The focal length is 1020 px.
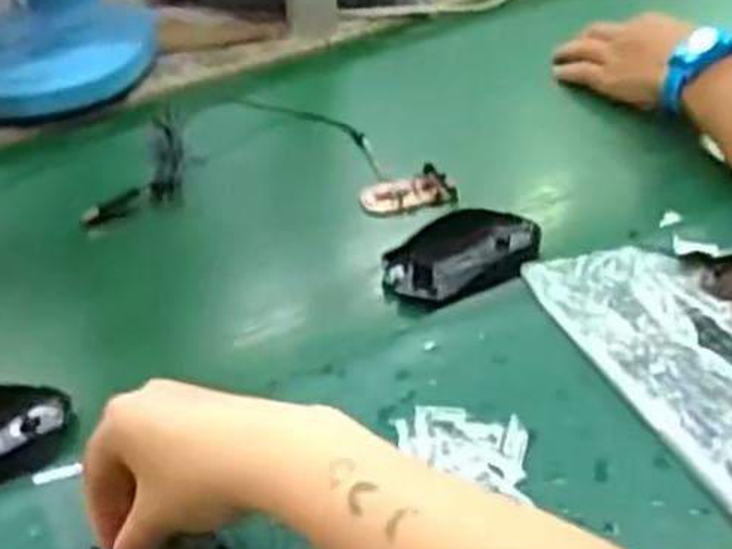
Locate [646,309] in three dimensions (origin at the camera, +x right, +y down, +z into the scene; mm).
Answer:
(164, 22, 618)

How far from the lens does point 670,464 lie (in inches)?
21.13

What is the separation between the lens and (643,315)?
615 millimetres

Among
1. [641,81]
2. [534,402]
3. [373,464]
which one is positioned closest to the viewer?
[373,464]

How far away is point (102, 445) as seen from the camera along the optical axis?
451 mm

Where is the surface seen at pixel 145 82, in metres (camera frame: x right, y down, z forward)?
(-0.205, -0.177, 0.936)

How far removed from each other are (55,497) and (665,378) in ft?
1.107

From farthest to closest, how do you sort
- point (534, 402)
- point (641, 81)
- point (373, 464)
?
point (641, 81), point (534, 402), point (373, 464)

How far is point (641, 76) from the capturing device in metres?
0.843

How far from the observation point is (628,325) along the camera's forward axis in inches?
24.08

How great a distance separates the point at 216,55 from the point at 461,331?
0.459 m

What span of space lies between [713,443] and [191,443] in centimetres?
27.4

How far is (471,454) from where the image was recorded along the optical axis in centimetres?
53.2

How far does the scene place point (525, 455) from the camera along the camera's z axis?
0.542m

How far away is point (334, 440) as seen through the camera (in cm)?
38.5

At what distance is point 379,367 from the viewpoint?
60.5 cm

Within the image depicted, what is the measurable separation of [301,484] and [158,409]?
3.48 inches

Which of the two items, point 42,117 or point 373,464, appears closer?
point 373,464

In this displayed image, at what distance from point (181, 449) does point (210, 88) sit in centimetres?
56.1

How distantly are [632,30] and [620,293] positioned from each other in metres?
0.329

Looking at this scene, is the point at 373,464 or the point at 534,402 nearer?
the point at 373,464

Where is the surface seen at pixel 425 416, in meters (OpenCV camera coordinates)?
(0.032, 0.078, 0.557)
